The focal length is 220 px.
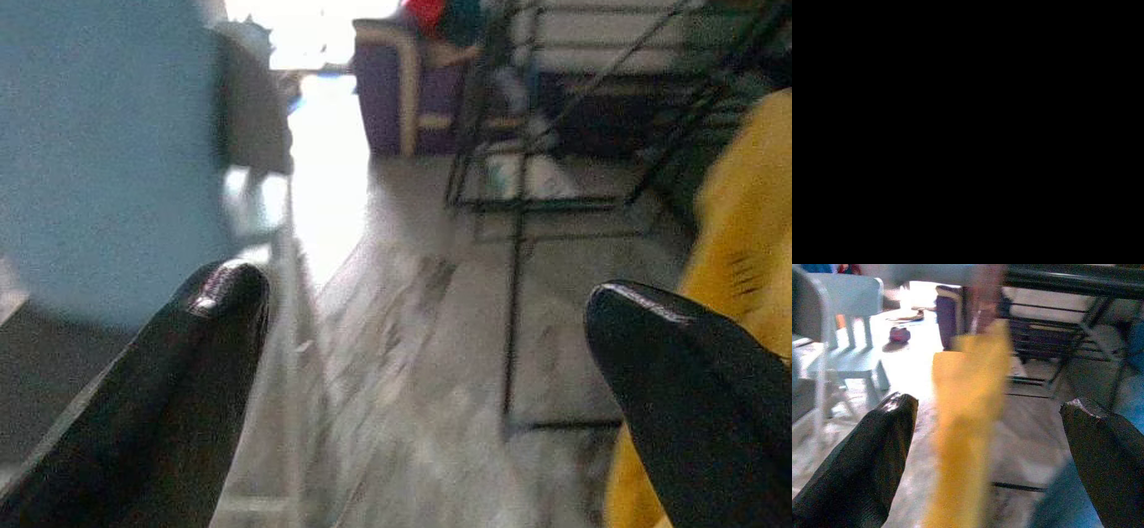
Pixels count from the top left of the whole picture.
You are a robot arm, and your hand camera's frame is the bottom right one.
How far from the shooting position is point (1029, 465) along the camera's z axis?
3.119 feet

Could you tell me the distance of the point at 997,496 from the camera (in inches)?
33.89

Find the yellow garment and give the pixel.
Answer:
(968, 402)

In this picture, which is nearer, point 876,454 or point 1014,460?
point 876,454

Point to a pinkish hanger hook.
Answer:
(984, 295)

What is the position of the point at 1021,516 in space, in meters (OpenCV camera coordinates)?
(0.199, 0.455, 0.825)

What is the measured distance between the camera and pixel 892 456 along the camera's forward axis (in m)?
0.072

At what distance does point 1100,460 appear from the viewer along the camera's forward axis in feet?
0.242

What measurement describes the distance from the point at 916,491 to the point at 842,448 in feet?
2.913

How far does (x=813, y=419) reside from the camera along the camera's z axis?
654 mm

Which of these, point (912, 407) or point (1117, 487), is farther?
point (912, 407)

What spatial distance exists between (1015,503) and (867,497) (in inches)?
35.63

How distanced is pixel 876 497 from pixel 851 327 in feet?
3.998

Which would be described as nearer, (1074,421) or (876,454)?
(876,454)

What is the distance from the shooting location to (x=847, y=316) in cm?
107.2

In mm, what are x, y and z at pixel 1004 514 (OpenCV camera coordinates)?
(136, 450, 827)

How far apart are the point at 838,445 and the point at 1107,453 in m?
0.082

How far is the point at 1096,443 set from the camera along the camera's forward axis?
0.076m

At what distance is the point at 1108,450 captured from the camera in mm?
70
